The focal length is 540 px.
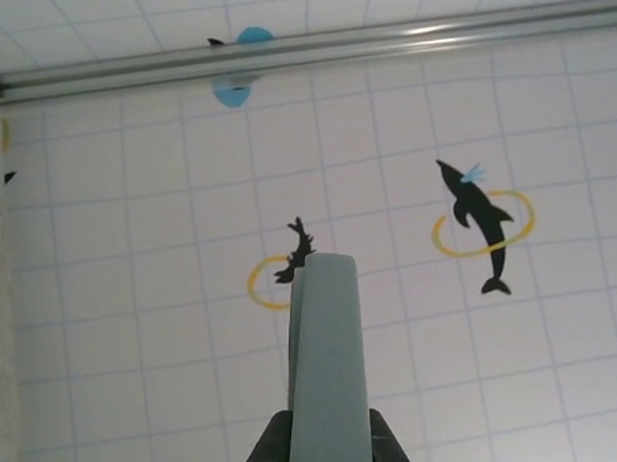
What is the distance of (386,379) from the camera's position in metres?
0.646

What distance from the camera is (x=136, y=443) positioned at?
62.3 centimetres

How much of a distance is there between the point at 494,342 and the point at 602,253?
0.185 meters

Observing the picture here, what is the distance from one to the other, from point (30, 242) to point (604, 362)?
72.9 cm

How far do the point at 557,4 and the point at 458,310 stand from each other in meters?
0.421

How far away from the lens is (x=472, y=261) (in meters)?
0.673

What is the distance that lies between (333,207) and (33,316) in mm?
390

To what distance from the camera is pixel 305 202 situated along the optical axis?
683 millimetres

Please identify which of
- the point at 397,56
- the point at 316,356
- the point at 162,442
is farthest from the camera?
the point at 397,56

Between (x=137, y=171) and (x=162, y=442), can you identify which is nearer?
(x=162, y=442)

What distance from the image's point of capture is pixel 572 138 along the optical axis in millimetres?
704

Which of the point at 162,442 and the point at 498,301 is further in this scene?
the point at 498,301

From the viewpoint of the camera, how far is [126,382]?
63.7cm

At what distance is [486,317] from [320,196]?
0.845 ft

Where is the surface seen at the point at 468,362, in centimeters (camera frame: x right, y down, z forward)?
(19.8, 16.3, 65.1)

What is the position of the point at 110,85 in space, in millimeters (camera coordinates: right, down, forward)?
(-248, -182, 681)

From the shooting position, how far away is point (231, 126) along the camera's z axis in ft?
2.294

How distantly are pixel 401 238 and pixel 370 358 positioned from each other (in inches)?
6.11

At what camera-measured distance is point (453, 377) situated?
647mm

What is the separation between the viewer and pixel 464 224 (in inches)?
26.83

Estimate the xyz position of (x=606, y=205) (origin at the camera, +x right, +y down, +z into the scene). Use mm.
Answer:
(389, -33, 689)

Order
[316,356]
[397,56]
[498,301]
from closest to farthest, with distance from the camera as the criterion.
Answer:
[316,356] → [498,301] → [397,56]

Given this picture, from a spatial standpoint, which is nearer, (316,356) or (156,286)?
(316,356)
